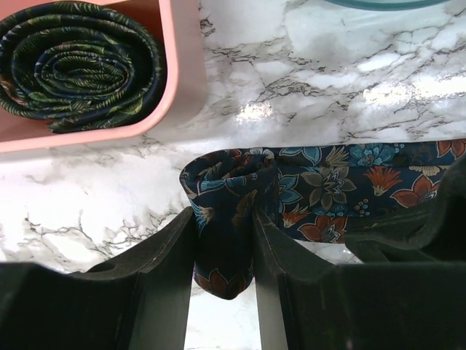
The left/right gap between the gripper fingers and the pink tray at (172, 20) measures 2 centimetres to the left.
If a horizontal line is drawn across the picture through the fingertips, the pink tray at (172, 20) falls above it.
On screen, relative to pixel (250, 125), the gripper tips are lower.
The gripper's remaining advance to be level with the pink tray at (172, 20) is 4 centimetres.
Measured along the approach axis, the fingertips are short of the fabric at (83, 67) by 8 centimetres.
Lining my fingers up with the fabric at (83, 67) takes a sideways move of 8 centimetres to the left.
